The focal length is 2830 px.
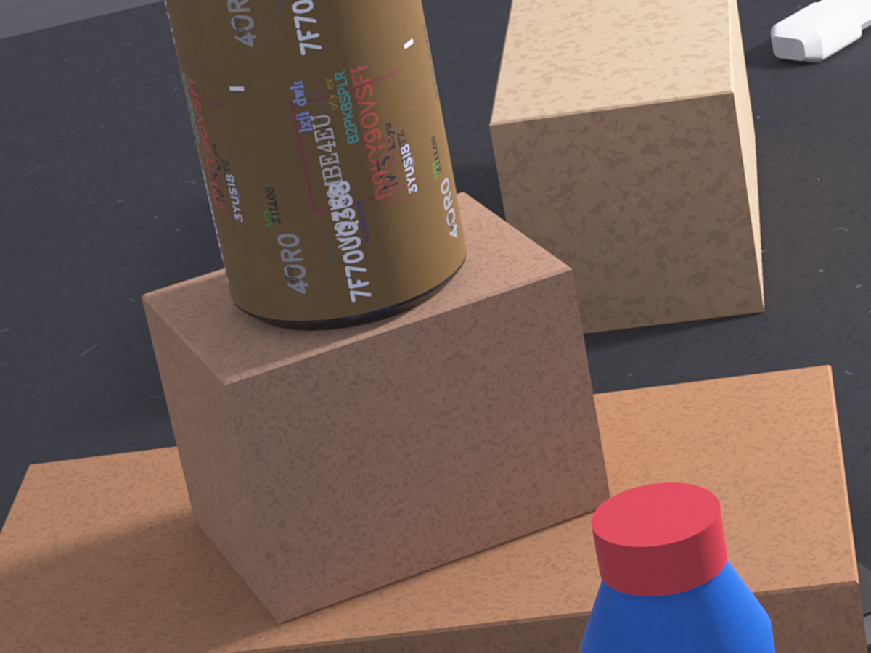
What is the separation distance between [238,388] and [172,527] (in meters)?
0.10

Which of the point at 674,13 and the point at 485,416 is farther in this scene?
the point at 674,13

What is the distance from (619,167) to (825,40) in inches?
10.44

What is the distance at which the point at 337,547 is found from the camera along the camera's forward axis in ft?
2.51

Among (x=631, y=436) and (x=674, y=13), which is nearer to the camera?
(x=631, y=436)

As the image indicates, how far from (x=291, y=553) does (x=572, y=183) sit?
264mm

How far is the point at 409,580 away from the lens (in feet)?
2.55

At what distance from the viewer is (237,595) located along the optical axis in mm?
786

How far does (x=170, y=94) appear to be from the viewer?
1.33m

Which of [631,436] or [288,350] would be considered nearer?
[288,350]

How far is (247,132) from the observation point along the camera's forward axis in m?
0.73

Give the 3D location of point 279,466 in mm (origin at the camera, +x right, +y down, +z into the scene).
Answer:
(-41, 37, 751)

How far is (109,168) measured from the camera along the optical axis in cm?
125.5

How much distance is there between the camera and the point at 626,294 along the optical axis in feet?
3.28

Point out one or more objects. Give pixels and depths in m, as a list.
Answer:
- plug (820, 30): 1.214 m

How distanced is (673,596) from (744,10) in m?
0.69

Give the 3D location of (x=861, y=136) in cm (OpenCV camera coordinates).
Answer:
(17.1, -7.6, 113.5)

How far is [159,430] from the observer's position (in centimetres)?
99.9
